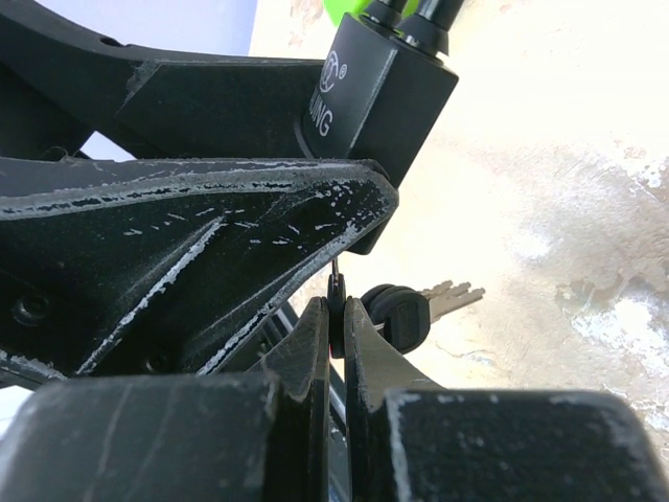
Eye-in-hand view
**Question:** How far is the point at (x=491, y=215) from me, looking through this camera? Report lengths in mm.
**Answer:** Approximately 244 millimetres.

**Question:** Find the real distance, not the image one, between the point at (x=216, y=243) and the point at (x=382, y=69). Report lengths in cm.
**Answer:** Roughly 4.9 centimetres.

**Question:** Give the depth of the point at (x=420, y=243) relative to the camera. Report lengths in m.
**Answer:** It's roughly 0.293 metres from the lens.

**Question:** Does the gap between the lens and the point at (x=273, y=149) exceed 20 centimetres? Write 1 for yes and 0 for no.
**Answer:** 0

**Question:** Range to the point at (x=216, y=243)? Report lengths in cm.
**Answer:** About 8.7 centimetres from the camera.

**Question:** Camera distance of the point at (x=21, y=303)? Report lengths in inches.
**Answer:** Close to 3.4 inches.

